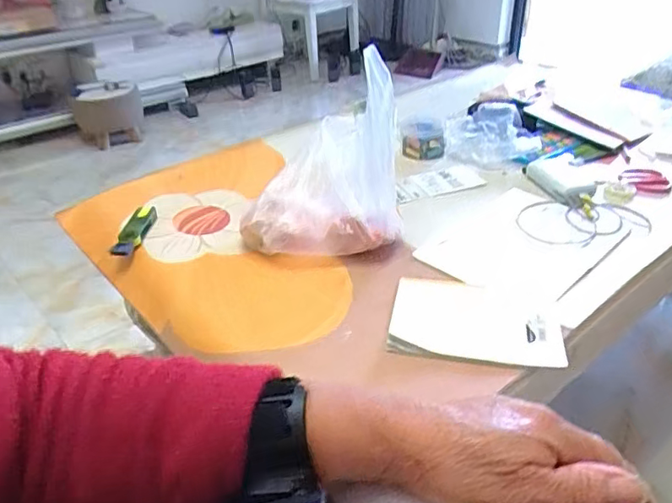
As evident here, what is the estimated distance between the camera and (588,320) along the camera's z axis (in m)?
0.687

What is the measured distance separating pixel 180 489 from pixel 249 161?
0.891 meters

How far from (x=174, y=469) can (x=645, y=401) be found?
1.128m

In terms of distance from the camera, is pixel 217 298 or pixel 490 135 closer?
pixel 217 298

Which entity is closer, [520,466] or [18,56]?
[520,466]

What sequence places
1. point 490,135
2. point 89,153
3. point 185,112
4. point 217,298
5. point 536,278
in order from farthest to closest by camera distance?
point 185,112, point 89,153, point 490,135, point 217,298, point 536,278

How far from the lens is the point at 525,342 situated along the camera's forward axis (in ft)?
2.126

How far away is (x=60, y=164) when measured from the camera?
7.069ft

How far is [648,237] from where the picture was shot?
2.718ft

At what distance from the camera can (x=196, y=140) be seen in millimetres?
2373

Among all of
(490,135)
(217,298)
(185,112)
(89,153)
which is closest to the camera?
(217,298)

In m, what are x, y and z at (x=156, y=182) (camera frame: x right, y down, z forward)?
(-0.349, -0.134, 1.062)

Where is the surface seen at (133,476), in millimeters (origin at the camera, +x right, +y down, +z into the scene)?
(-95, 106, 257)

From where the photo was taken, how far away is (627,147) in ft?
3.643

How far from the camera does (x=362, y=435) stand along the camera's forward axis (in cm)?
26.0

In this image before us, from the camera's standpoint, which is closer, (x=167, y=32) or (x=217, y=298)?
(x=217, y=298)

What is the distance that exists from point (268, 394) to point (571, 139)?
1.060 m

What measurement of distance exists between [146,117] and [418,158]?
1564mm

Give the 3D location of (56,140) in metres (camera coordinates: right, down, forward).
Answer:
(-1.175, -0.468, 2.297)

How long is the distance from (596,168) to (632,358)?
42.4cm

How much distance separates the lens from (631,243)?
820 mm

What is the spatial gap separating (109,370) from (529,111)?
110.7 cm

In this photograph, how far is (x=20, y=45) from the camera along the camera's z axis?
2.293m
